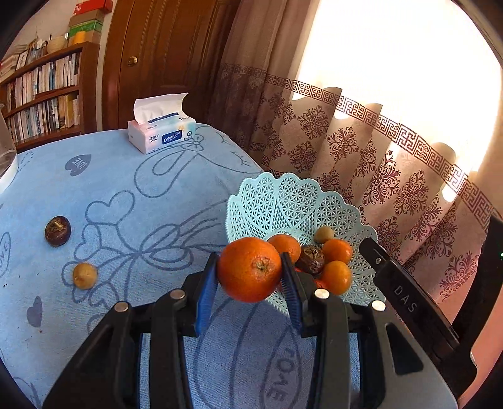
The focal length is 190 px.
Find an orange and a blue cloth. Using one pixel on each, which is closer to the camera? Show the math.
Orange: pixel (248, 267), depth ~ 9.8 cm
Blue cloth: pixel (147, 219), depth ~ 21.9 cm
Compare the depths: 9.8 < 21.9
Answer: orange
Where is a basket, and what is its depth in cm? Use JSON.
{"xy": [268, 206], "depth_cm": 26.2}
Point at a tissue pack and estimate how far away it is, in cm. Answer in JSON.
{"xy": [159, 124], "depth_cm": 32.0}
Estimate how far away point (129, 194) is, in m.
0.237
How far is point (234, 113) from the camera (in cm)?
93.9
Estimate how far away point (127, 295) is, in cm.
14.6
